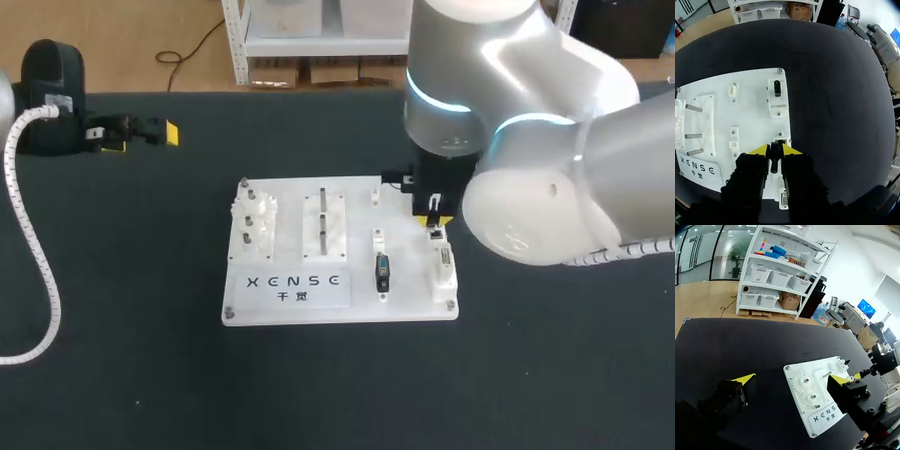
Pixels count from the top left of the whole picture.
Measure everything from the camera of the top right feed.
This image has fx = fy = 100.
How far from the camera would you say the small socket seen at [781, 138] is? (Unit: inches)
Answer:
About 6 in
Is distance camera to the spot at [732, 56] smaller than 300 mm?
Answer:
Yep
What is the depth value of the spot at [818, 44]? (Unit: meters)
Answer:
About 0.21 m
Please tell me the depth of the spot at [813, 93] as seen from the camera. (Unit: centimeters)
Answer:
About 18 cm
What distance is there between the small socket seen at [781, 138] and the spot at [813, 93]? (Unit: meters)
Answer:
About 0.11 m
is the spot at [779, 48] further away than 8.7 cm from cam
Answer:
Yep
